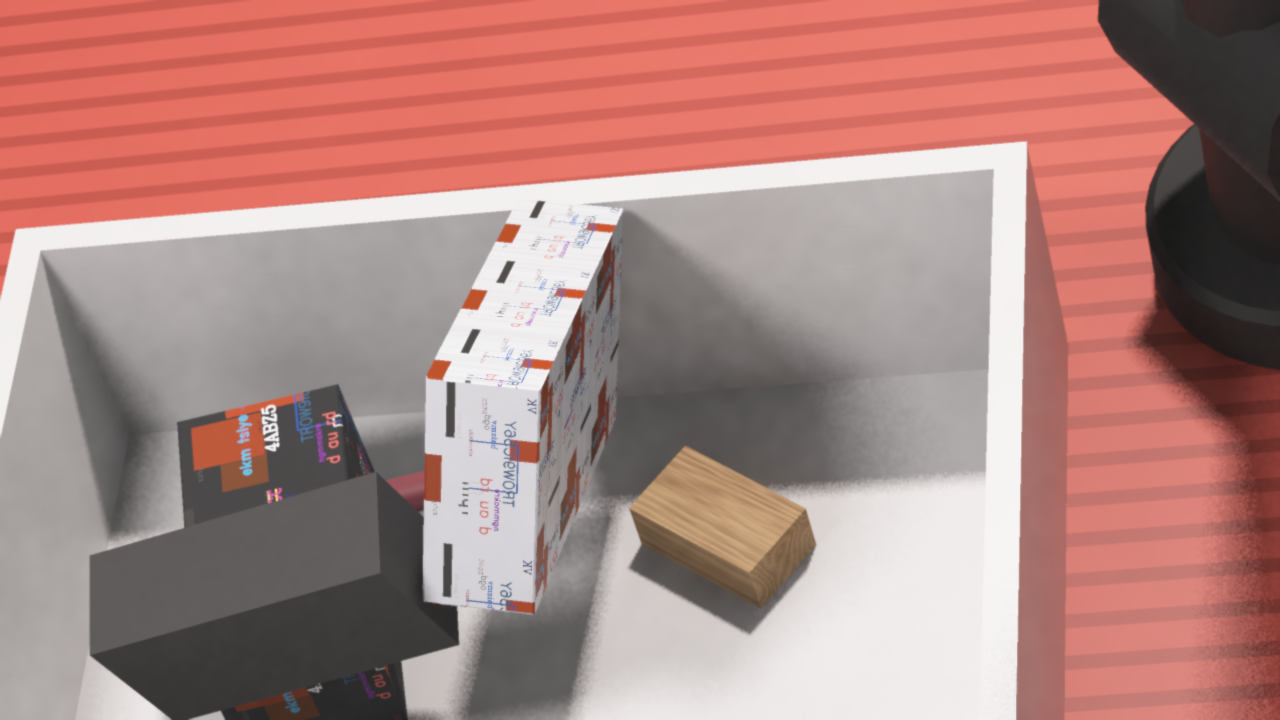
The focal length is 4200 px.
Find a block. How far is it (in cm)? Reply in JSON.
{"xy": [267, 600], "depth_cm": 147.8}
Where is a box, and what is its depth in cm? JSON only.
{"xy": [521, 406], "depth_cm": 145.2}
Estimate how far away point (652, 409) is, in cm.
168.2
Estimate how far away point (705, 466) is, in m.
1.63
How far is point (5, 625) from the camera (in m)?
1.58
